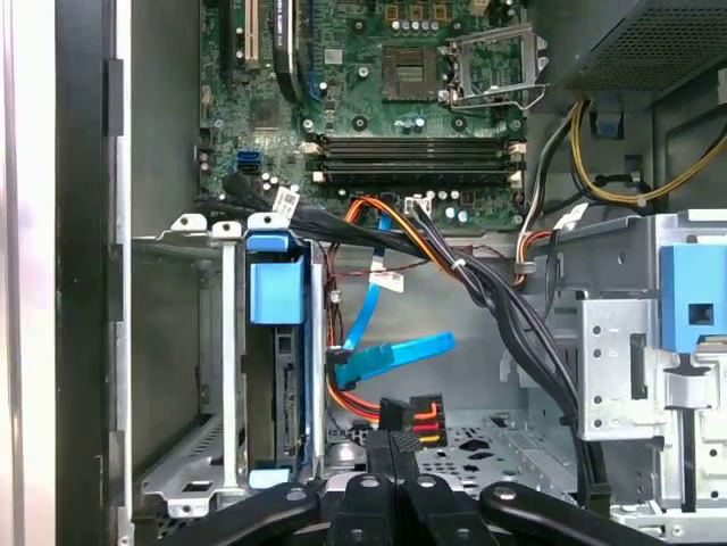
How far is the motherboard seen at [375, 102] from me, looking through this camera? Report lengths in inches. 13.3
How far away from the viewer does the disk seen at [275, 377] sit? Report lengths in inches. 7.9
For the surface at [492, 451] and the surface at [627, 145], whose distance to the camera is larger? surface at [627, 145]
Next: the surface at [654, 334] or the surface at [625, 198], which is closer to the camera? surface at [654, 334]
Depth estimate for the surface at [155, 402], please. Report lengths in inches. 9.9
